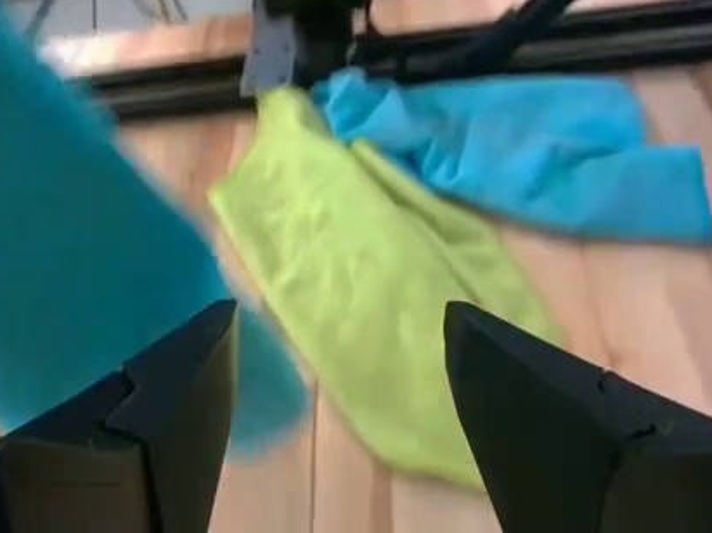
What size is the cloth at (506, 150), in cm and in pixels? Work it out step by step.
Actual size ≈ 24.9 cm
Endpoints: (338, 138), (703, 166)
Apparent size = √((703 - 338)² + (166 - 138)²) = 366 px
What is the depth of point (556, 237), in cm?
39.2
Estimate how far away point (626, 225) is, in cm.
37.5
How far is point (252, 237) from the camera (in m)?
0.437
